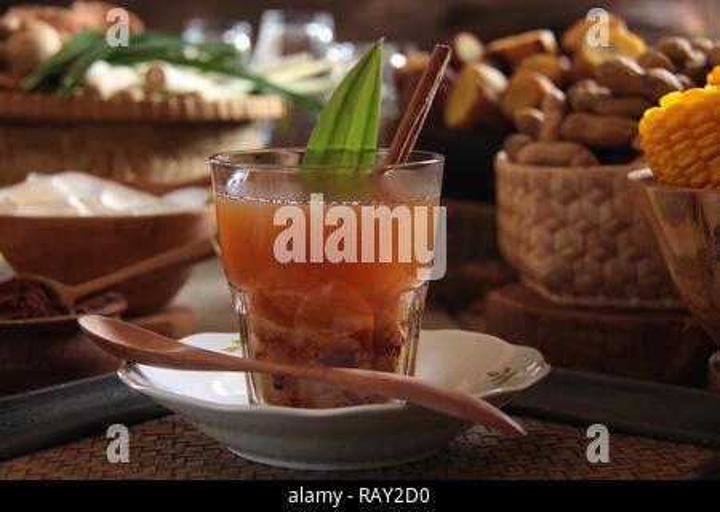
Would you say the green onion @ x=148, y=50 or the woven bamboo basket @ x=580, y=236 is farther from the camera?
The green onion.

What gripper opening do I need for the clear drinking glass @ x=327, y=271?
Approx. 7.9 cm.

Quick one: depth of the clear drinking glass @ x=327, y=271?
Approx. 69.8 cm.

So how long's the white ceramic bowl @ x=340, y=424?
Approx. 15.7 cm.

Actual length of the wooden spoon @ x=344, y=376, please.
Approx. 17.1 cm.

